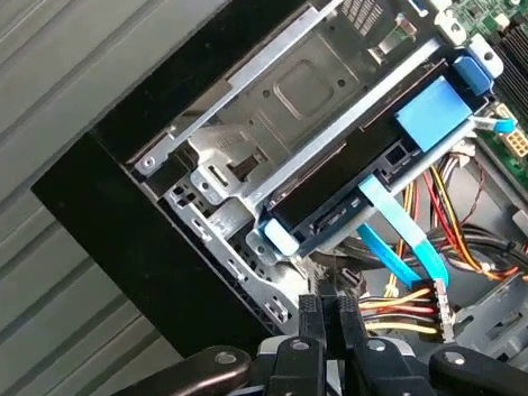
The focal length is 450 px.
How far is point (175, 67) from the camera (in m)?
0.17
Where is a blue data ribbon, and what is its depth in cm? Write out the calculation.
Location: (373, 189)
Endpoints: (365, 178), (448, 280)
Span in the image = √((448 − 365)² + (280 − 178)²) = 132 px
Physical span ≈ 5.3 cm
Depth = focal length × physical span / span in the image = 450 × 5.3 / 132 = 18.1 cm
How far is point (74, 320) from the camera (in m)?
0.36
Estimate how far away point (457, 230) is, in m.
0.28
